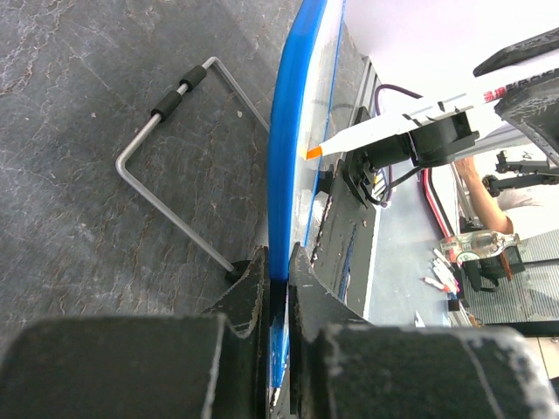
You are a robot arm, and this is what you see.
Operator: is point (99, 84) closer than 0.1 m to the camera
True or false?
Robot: False.
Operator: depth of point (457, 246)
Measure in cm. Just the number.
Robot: 84.4
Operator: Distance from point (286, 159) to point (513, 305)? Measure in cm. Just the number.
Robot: 449.1
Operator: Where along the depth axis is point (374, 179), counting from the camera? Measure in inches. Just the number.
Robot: 21.2
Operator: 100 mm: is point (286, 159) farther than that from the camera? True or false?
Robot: False.
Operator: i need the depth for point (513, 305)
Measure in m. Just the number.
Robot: 3.680
